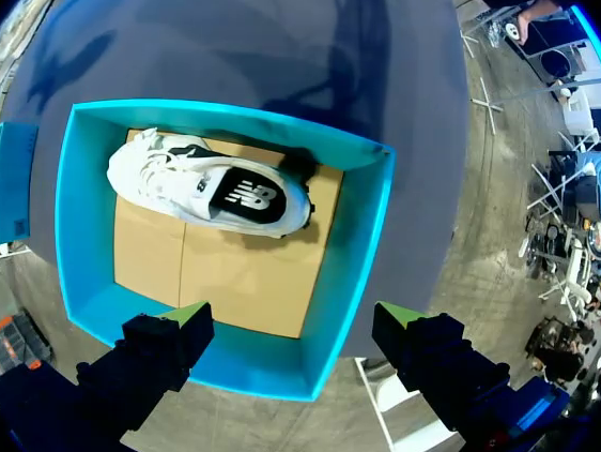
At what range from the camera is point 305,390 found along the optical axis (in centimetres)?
23.3

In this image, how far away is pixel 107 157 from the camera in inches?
9.40

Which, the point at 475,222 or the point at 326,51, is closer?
the point at 326,51

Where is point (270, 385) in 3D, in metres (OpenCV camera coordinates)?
(-0.036, 0.199, 0.231)

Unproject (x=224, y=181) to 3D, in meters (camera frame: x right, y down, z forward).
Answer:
(-0.092, -0.053, 0.258)

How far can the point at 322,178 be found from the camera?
0.31m

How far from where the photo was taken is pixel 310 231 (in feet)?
1.07

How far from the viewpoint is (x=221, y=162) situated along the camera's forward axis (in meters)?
0.21

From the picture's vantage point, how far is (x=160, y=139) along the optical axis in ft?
0.77

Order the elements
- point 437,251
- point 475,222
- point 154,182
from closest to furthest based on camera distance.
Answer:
point 154,182, point 437,251, point 475,222

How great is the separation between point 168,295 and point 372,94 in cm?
46.6

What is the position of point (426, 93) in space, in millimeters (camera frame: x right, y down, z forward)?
(228, -234, 309)

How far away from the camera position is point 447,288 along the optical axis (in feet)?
4.28

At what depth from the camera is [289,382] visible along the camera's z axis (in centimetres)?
24.2

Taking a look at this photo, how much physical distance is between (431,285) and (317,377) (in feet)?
0.91

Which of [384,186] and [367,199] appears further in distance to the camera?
[367,199]

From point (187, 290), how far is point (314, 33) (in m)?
0.47

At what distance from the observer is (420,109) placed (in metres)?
0.31

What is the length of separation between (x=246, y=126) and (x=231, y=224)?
0.317ft

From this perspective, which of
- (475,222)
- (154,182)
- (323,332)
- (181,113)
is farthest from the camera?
(475,222)

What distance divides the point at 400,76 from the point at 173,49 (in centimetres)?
39.9

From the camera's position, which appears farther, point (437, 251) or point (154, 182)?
point (437, 251)

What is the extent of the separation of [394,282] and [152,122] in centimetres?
43.8
